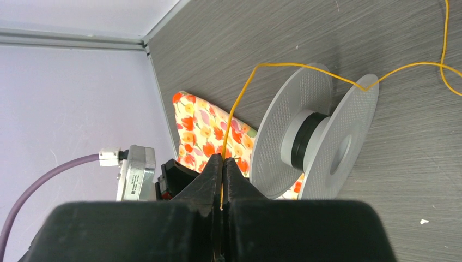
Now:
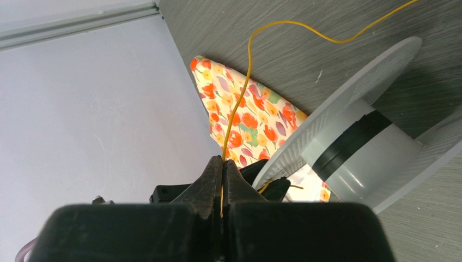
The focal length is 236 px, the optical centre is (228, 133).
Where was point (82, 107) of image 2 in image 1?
[45, 119]
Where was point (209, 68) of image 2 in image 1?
[193, 102]
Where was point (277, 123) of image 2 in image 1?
[250, 155]
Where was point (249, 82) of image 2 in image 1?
[232, 117]
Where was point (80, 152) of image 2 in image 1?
[29, 166]
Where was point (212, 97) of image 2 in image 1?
[190, 129]
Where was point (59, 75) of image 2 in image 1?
[28, 82]
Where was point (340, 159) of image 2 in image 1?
moved
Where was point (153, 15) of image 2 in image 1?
[138, 50]
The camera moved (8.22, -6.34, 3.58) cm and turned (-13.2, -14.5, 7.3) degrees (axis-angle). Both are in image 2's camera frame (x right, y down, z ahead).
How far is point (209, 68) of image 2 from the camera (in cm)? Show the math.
Same point in image 1: (193, 102)
Lens distortion: small
Without the rotation = (193, 102) rotated by (13.2, 14.5, -7.3) degrees = (245, 45)
Shift in x = 245 - 209 = 36 px
Pixels from centre = 245 - 228 = 17 px
Depth = (focal length * move right - pixels from centre * move ahead) / shift = (236 * 8.22 - 17 * 3.58) / 36 = (1939.92 - 60.86) / 36 = 1879.06 / 36 = 52.2 cm
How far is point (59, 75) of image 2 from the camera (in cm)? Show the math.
Same point in image 1: (28, 82)
Lens distortion: small
Without the rotation = (28, 82) rotated by (13.2, 14.5, -7.3) degrees = (98, 55)
Shift in x = 98 - 59 = 39 px
Pixels from centre = 98 - 228 = -130 px
Depth = (focal length * move right - pixels from centre * move ahead) / shift = (236 * 8.22 - (-130) * 3.58) / 39 = (1939.92 - (-465.4)) / 39 = 2405.32 / 39 = 61.7 cm
